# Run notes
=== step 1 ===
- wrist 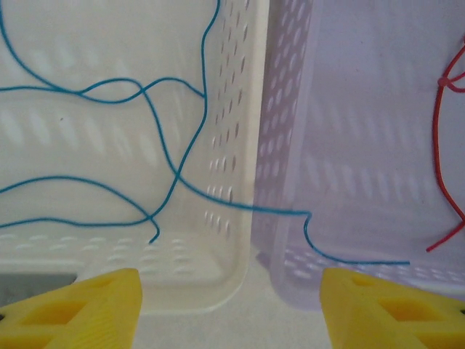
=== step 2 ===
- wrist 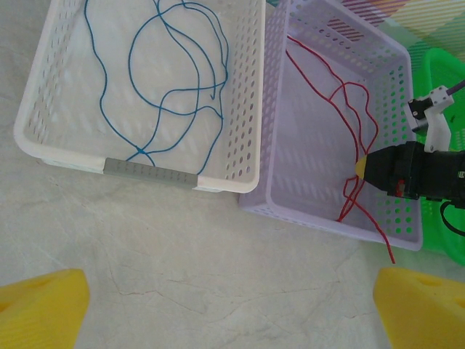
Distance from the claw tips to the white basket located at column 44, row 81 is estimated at 242 mm.
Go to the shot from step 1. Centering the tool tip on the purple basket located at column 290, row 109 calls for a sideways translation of 45 mm right.
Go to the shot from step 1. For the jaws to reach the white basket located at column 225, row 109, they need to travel 2 mm left, 36 mm up and 91 mm forward.
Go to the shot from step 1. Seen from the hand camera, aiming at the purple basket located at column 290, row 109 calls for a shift up.
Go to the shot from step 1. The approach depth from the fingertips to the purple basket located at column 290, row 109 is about 137 mm.
